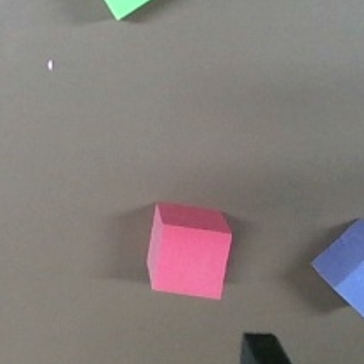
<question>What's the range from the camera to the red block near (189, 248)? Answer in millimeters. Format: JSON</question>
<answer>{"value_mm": 584}</answer>
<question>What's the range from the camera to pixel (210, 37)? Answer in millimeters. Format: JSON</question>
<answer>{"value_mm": 601}</answer>
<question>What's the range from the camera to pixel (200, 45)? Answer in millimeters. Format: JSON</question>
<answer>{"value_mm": 602}</answer>
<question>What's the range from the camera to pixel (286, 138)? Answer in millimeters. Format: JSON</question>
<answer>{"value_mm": 633}</answer>
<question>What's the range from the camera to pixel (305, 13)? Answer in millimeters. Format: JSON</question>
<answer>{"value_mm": 606}</answer>
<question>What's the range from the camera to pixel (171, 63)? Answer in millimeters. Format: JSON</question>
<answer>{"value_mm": 602}</answer>
